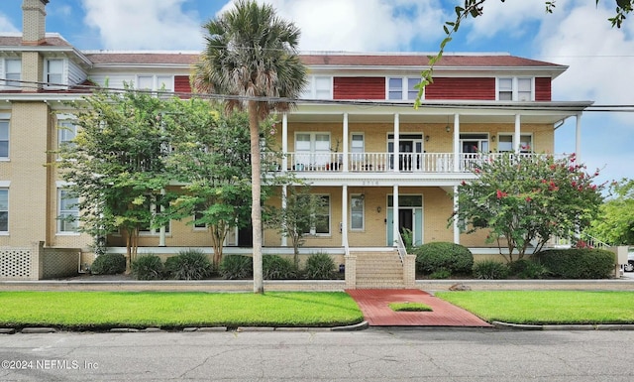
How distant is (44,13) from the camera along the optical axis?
24.0m

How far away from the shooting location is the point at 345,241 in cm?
2048

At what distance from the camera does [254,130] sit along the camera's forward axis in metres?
15.5

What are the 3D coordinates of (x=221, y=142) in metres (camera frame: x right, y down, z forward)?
(-3.69, -1.88, 19.38)

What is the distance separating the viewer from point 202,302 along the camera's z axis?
45.8 ft

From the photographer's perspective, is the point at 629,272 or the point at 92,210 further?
the point at 629,272

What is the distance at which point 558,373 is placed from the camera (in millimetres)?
7594

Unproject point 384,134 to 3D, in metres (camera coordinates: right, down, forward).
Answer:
(3.33, -2.77, 24.61)

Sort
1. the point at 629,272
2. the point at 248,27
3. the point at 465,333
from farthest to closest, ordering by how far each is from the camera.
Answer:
the point at 629,272, the point at 248,27, the point at 465,333

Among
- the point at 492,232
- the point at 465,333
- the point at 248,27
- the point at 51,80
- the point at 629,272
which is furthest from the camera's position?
the point at 629,272

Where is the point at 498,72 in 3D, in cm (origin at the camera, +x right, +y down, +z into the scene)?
(879, -570, 2425)

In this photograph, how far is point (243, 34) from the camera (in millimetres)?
14836

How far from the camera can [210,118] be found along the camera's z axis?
19562 millimetres

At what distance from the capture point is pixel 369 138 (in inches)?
971

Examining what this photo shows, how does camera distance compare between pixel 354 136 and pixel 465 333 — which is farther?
pixel 354 136

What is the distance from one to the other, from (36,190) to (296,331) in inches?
658

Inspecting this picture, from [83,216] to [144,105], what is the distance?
16.7 ft

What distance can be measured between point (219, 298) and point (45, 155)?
511 inches

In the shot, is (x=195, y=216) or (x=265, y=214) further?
(x=195, y=216)

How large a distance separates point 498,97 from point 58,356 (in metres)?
21.8

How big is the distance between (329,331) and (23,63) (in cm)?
1986

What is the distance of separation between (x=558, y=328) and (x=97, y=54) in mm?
25229

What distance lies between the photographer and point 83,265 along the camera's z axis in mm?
21547
